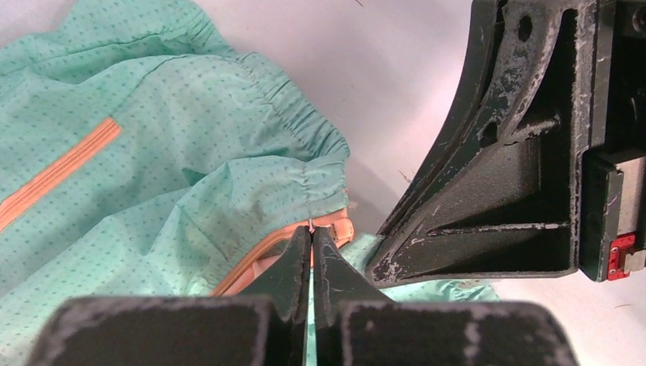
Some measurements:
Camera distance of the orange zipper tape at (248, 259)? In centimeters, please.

About 20.0 cm

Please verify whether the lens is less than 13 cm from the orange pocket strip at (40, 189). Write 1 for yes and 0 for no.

0

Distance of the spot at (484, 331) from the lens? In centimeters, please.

About 3.2 cm

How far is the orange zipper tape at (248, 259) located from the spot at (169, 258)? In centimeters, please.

About 5.1 cm

